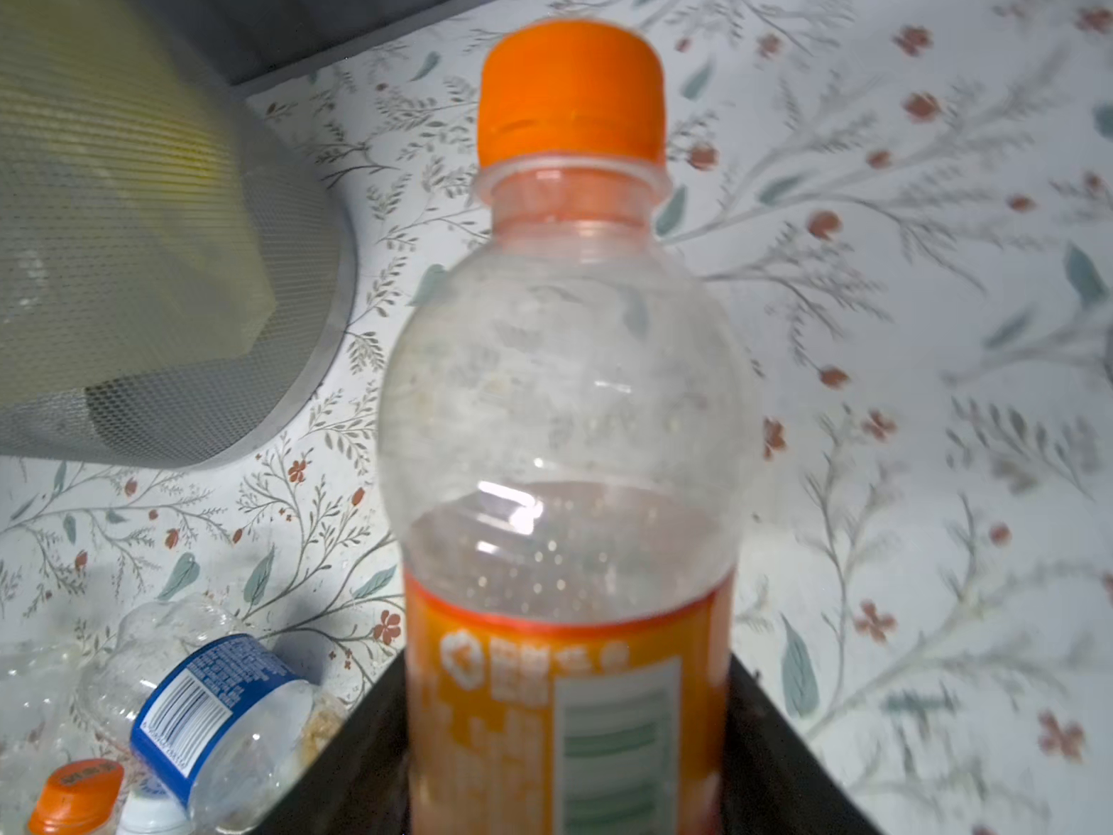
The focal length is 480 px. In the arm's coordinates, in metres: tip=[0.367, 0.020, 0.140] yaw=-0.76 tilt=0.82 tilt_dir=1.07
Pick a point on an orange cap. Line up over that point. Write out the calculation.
Orange cap: pixel (572, 82)
Spot straight below the gripper: (575, 673)
Gap right in the picture ~ 0.012 m
Gap up in the picture ~ 0.082 m
Picture right, in the arm's axes = (cos(yaw), sin(yaw)) = (cos(-0.76), sin(-0.76)) = (0.725, -0.689)
Picture up, in the arm's axes = (-sin(yaw), cos(yaw)) = (0.689, 0.725)
Move = gap right * picture right + gap up * picture up = 0.012 * (0.725, -0.689) + 0.082 * (0.689, 0.725) = (0.065, 0.051) m
New position = tip + move = (0.367, 0.020) + (0.065, 0.051) = (0.432, 0.071) m
Length of the move = sqrt(0.065**2 + 0.051**2) = 0.083 m
Lined up before the move (within 0.02 m)? 0.083 >= 0.02, so no
